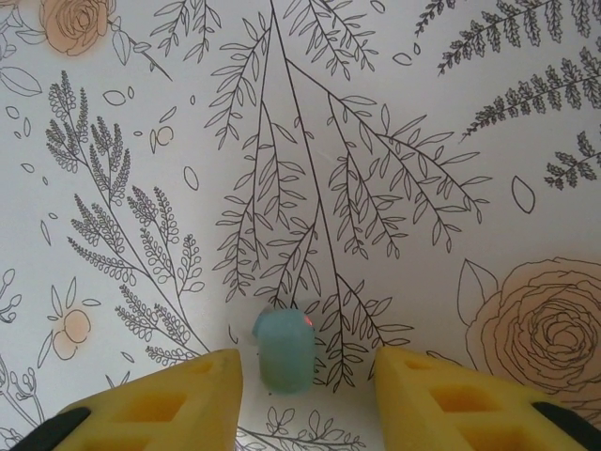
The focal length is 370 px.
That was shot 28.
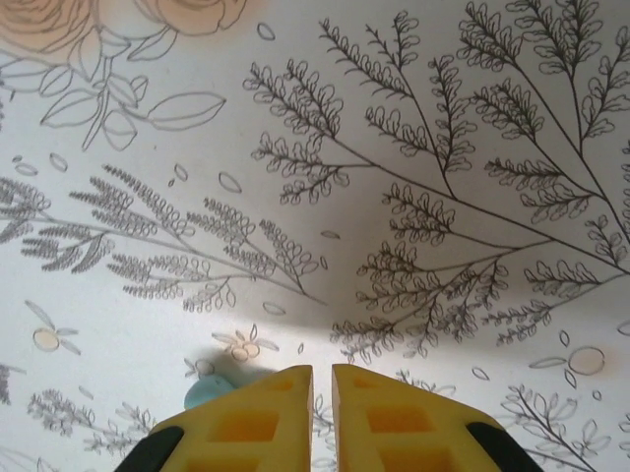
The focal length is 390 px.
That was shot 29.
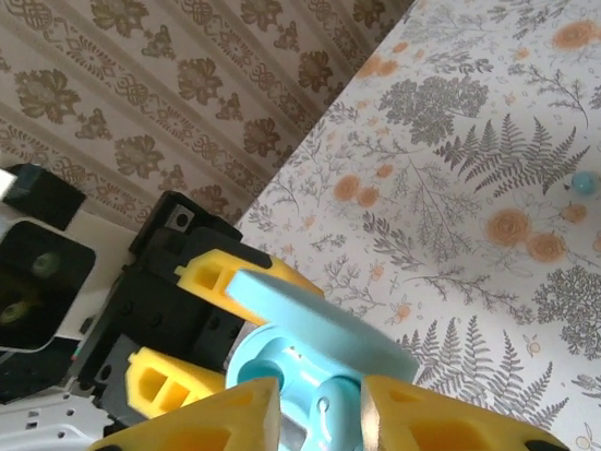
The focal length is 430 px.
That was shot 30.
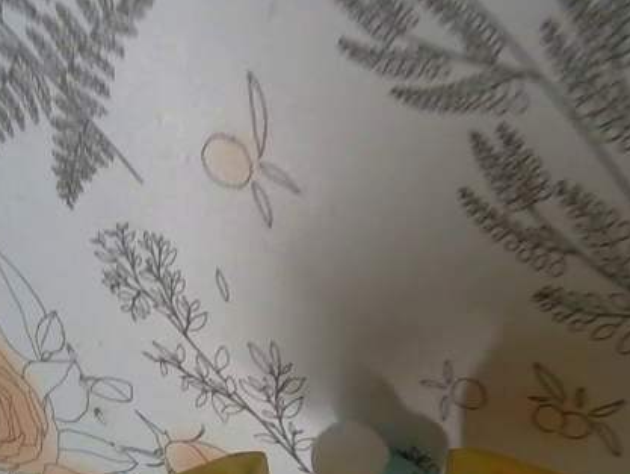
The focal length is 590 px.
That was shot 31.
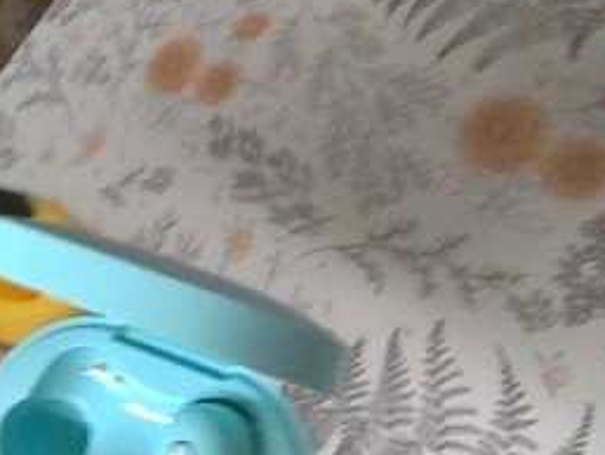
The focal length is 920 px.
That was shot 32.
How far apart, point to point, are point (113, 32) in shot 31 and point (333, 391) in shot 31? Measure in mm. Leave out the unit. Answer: 66
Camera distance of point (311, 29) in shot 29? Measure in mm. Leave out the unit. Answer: 87
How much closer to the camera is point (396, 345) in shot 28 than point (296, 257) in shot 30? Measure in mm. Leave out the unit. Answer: 466
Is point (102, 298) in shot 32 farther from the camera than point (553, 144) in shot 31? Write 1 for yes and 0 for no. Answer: 1
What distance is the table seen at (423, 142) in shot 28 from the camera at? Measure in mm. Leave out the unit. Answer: 95
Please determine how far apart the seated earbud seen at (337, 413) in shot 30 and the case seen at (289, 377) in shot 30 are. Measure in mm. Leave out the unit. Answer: 24
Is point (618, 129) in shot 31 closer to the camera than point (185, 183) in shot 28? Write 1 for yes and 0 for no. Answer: 1
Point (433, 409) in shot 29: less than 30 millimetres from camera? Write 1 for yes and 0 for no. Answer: 0
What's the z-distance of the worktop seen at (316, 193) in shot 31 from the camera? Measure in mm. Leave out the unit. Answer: 88
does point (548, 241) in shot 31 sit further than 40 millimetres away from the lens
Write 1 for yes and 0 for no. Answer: 1
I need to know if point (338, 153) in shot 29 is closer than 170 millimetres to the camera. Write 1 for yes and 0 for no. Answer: 1
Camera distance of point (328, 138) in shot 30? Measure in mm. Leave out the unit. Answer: 635
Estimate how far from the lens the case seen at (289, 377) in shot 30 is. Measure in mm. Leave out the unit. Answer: 136
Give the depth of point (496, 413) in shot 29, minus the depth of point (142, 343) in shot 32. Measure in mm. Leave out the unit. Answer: -43
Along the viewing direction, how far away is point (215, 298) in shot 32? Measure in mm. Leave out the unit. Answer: 118
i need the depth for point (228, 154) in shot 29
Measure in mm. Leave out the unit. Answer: 98
